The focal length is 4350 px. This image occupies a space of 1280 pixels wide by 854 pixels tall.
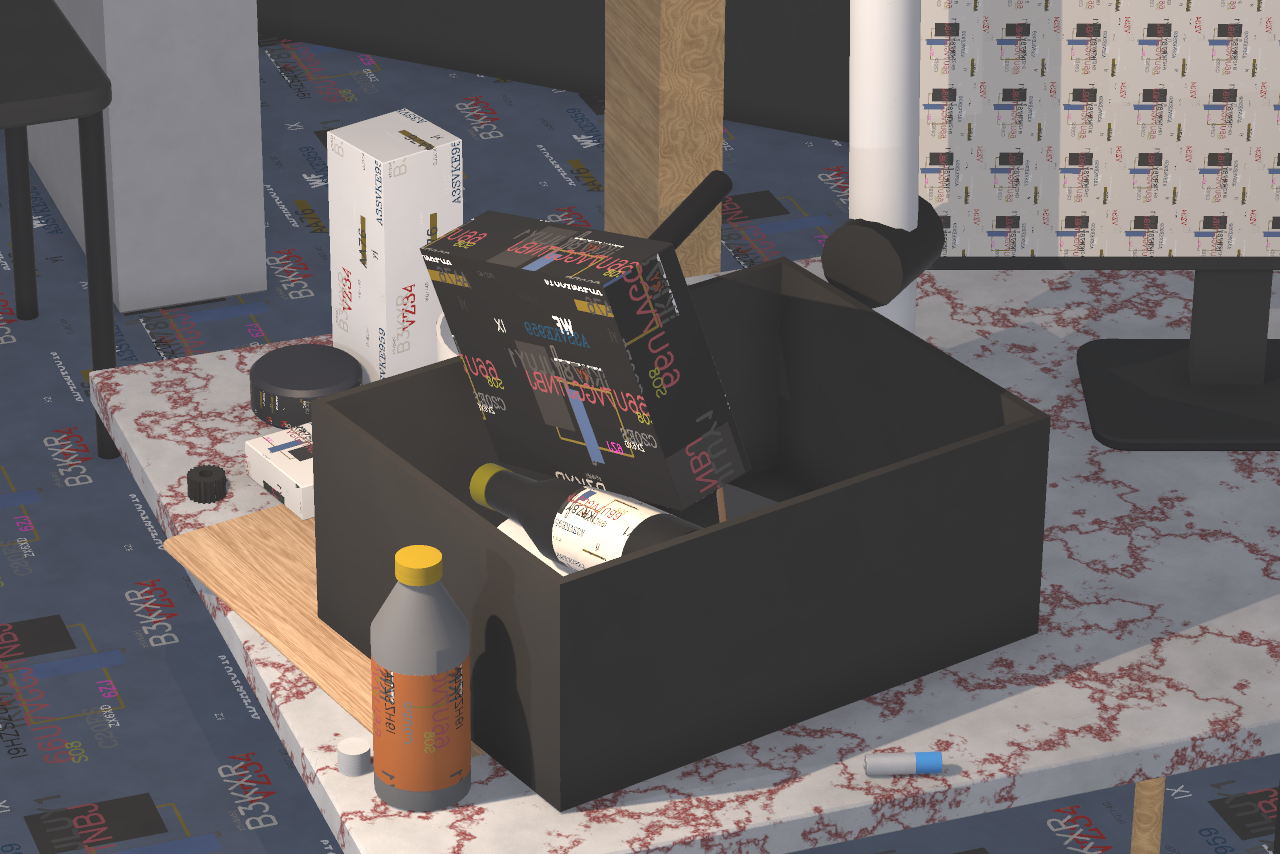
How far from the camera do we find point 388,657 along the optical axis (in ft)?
9.052

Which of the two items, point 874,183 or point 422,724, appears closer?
point 422,724

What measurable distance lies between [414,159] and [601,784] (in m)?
0.608

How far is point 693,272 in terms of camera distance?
4.747 m

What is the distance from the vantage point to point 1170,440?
10.649ft

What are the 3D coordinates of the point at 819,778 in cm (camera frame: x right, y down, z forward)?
(11.8, 23.0, 284.7)

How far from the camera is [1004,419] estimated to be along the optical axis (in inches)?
116.65

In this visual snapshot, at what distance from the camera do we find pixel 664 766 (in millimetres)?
2846

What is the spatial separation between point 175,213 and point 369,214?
81.71 inches

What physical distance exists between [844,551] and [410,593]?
0.995 ft

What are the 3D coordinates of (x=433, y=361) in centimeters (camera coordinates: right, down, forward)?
(-15.7, -5.0, 331.3)

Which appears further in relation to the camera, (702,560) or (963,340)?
(963,340)

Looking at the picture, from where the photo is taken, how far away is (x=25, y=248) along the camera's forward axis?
17.255ft

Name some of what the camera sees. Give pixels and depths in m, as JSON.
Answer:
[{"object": "cap", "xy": [354, 757], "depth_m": 2.838}, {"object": "gear", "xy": [206, 484], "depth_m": 3.161}]

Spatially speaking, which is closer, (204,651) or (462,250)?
(462,250)

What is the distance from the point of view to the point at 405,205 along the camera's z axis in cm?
323.5

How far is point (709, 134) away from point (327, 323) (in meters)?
0.798

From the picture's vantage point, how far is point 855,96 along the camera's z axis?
3080mm
